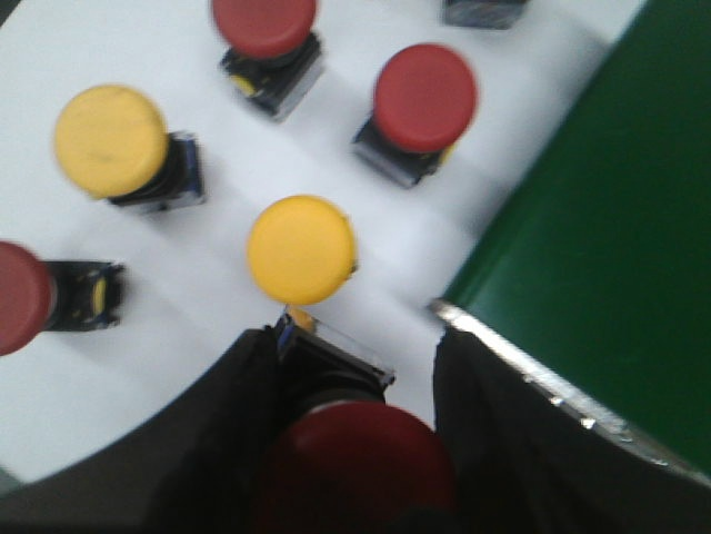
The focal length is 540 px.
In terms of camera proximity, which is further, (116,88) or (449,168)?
(449,168)

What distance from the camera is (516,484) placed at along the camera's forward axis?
8.0 centimetres

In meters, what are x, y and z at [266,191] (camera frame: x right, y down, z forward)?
(-0.044, -0.024, 0.264)

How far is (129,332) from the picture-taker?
255 mm

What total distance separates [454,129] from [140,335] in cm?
17.1

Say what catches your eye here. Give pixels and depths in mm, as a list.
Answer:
- red button (357, 467): 98 mm

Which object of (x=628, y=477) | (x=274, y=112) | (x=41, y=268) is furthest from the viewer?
(x=274, y=112)

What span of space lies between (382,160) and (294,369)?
0.432 ft

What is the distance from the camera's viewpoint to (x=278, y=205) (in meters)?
0.190

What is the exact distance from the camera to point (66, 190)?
0.259 meters

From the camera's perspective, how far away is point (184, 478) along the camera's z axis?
0.226 ft

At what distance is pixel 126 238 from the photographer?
10.18 inches

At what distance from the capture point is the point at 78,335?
0.832ft

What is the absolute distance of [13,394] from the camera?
25.0 centimetres

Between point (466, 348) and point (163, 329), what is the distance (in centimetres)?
18.3

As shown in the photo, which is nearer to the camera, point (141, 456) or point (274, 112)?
point (141, 456)

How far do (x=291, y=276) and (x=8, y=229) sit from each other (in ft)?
0.514

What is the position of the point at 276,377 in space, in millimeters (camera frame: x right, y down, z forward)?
(-19, 32, 128)
